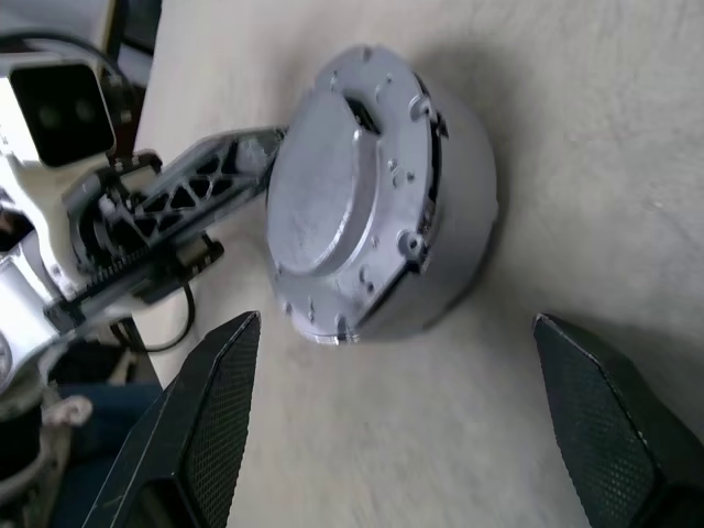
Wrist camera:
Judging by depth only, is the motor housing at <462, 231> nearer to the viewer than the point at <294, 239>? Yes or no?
Yes.
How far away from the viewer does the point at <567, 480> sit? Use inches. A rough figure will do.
4
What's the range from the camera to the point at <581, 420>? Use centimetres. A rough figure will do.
8
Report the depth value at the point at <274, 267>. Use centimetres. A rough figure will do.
14
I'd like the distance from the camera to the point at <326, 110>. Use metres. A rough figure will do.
0.12
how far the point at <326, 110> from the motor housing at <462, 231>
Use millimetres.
52
